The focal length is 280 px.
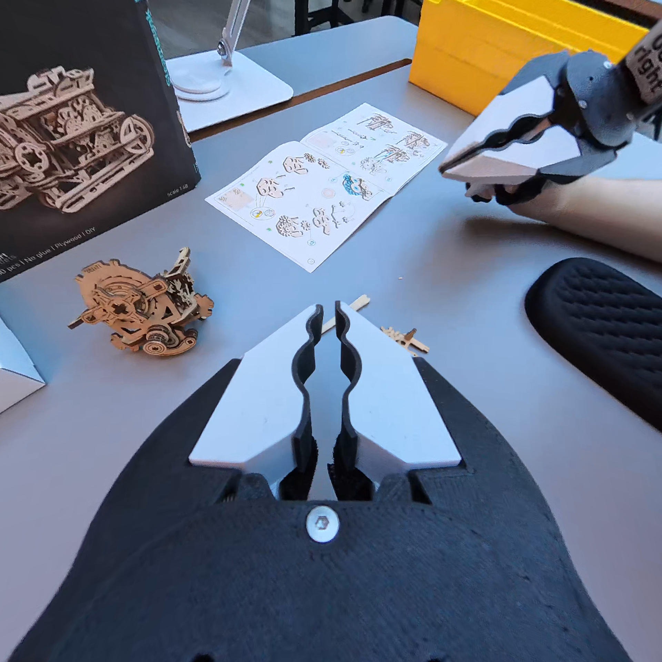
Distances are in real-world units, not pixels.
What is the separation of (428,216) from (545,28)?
46.3 cm

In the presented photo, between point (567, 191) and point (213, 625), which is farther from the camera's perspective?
point (567, 191)

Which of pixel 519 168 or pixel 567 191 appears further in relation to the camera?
pixel 567 191

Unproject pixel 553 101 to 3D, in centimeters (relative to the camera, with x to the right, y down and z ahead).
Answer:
(16.2, -16.8, 20.3)

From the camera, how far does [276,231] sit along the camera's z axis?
0.28 meters

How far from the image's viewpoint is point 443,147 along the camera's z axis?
0.38m

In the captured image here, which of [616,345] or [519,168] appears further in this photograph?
[616,345]

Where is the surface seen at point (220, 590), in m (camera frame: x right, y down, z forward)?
(-0.017, 0.040, 0.043)

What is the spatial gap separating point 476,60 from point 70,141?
501mm

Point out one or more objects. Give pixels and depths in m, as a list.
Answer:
- grey table [448, 322]: 0.251 m

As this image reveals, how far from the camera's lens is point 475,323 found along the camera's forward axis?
0.25 m

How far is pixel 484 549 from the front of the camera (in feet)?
0.15

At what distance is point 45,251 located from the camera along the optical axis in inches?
8.94

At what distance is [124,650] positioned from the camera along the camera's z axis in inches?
1.49

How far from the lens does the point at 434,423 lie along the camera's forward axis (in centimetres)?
7.3

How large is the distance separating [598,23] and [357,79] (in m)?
0.37

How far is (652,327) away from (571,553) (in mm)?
212

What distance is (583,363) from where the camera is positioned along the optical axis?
0.24 m
